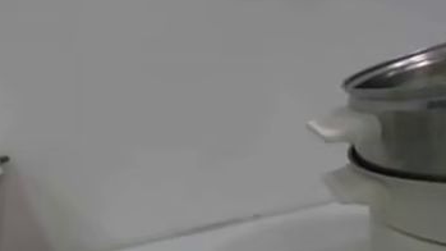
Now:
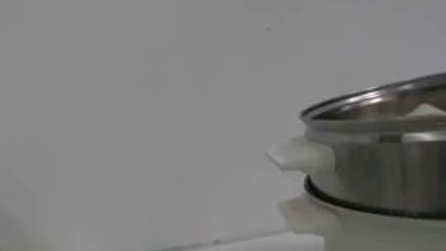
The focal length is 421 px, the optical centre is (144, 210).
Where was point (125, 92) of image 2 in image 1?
[161, 72]
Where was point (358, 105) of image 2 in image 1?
[404, 70]
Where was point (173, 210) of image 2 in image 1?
[212, 187]
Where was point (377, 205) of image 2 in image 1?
[426, 172]
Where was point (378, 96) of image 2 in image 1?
[426, 59]
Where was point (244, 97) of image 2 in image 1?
[282, 69]
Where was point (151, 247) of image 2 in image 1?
[192, 224]
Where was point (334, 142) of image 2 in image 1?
[379, 111]
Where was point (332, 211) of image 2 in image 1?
[379, 181]
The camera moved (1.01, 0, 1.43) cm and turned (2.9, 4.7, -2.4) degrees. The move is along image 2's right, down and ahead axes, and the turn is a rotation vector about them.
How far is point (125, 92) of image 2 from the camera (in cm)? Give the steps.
In image 1: (161, 72)
Lens distortion: small
Corrected for the turn = (161, 72) rotated by (-2.9, -4.7, 2.4) degrees = (132, 95)
Shift in x = 132 - 125 = 7 px, too small to triangulate
Depth ≈ 67.6 cm
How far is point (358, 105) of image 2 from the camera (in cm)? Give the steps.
In image 1: (404, 70)
Lens distortion: small
Corrected for the turn = (404, 70) rotated by (-2.9, -4.7, 2.4) degrees = (360, 109)
Shift in y = 109 - 105 = 4 px, too small to triangulate
Depth ≈ 47.3 cm
